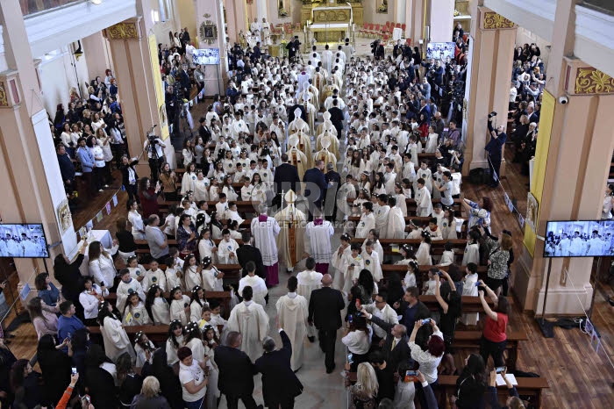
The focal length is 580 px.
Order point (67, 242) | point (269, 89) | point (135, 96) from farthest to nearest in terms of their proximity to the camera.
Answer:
point (269, 89) → point (135, 96) → point (67, 242)

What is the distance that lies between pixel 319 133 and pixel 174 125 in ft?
16.9

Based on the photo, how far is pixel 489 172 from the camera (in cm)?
1377

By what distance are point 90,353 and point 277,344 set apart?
3201 millimetres

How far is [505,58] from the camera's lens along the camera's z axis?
13070 millimetres

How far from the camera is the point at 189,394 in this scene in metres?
6.65

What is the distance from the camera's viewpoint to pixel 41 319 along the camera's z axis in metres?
7.74

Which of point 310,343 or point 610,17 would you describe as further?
point 310,343

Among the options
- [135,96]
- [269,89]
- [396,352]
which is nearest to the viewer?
[396,352]

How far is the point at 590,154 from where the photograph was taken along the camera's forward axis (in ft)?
27.4

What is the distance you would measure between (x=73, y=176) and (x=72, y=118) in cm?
430

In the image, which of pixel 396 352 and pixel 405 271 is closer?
pixel 396 352

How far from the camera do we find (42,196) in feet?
30.7

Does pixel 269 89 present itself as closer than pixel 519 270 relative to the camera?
No

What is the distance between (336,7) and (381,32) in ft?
11.5

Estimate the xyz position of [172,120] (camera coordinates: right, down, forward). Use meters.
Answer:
(-4.13, -2.57, 17.75)

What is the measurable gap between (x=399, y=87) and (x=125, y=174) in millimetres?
9846

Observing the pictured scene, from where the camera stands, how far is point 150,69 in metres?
14.1

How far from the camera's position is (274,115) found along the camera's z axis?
16016 millimetres

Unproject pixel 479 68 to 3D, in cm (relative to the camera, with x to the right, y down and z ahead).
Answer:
(395, -313, 1325)

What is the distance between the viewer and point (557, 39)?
27.1 feet

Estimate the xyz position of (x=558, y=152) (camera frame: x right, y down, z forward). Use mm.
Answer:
(3671, -762, 8445)

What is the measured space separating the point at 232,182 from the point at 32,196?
4.41 metres
